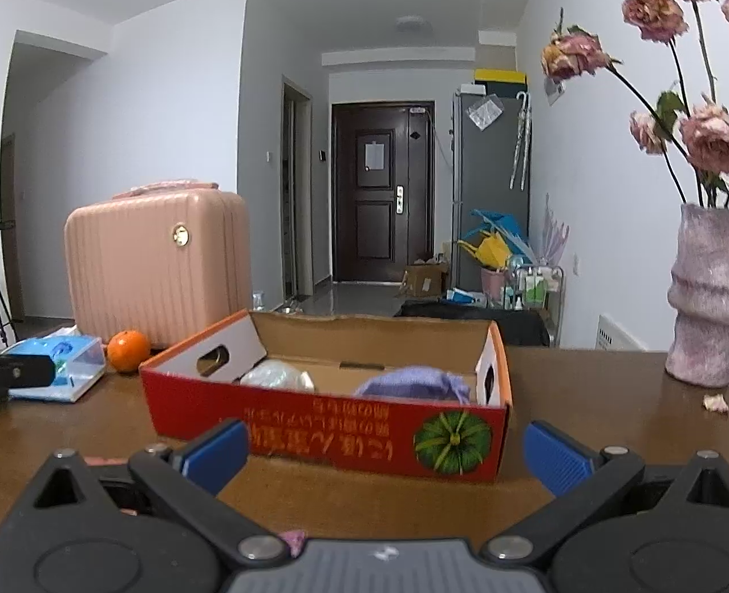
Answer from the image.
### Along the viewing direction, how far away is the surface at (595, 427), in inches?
14.6 inches

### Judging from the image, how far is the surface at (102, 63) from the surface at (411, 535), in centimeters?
402.1 centimeters

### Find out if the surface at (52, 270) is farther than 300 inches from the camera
No

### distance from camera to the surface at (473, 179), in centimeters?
290.8 centimeters

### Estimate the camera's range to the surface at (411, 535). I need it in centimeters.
25.2 centimeters

